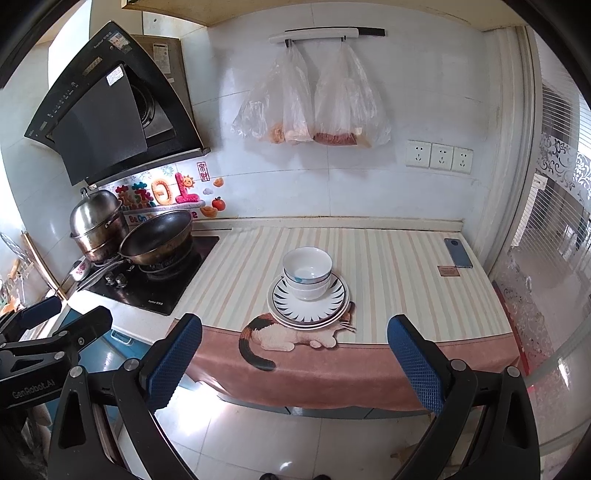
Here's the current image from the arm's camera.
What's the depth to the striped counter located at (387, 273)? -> 654 mm
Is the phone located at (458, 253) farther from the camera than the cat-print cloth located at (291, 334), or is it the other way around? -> the phone
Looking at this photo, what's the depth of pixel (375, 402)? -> 476 mm
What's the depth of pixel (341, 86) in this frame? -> 500 mm
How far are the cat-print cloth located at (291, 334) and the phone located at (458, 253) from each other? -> 650 mm
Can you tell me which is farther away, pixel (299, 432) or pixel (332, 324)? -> pixel (299, 432)
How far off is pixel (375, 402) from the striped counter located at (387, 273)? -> 383 mm
